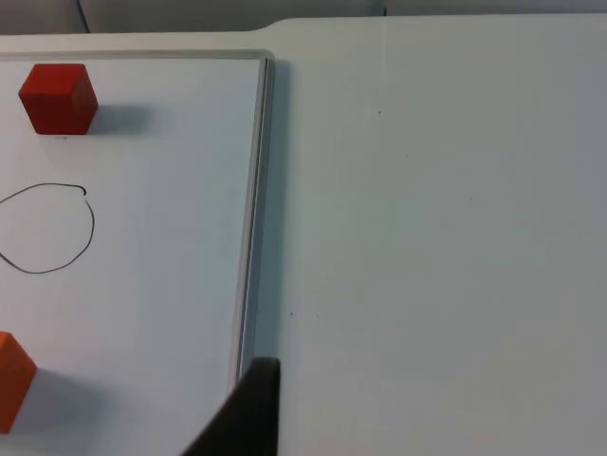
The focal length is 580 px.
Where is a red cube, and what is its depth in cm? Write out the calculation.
Location: (60, 98)
Edge pixels: (20, 99), (96, 99)
Size in the image = 96 - 20 = 76 px
Real size ≈ 7.1 cm
Distance from the camera = focal length × real size / size in the image = 580 × 7.1 / 76 = 54.2 cm
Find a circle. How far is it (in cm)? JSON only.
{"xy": [47, 229], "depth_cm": 49.8}
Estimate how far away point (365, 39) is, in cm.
68.5
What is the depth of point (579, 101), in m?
0.597
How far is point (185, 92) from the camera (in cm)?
61.7
